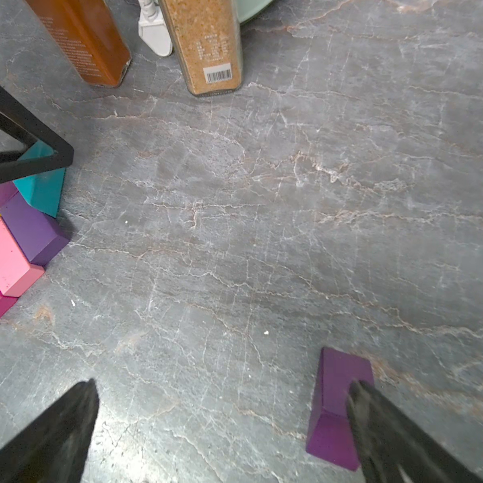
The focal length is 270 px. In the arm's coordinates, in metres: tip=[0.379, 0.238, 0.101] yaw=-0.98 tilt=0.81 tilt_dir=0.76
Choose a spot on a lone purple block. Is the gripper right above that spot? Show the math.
Lone purple block: pixel (340, 376)
Where the gripper would land: (246, 369)
Gap right in the picture ≈ 0.056 m
Gap up in the picture ≈ 0.000 m
Picture right, in the arm's axes = (cos(yaw), sin(yaw)) = (cos(-0.98), sin(-0.98)) = (0.557, -0.830)
Picture up, in the arm's axes = (-sin(yaw), cos(yaw)) = (0.830, 0.557)
Move = gap right × picture right + gap up × picture up = 0.056 × (0.557, -0.830) + 0.000 × (0.830, 0.557) = (0.031, -0.046) m
Goal = tip + move = (0.379, 0.238) + (0.031, -0.046) = (0.410, 0.192) m
Length of the move = √(0.031² + (-0.046)²) = 0.055 m
Lined up (within 0.02 m)? 0.055 ≥ 0.02, so no
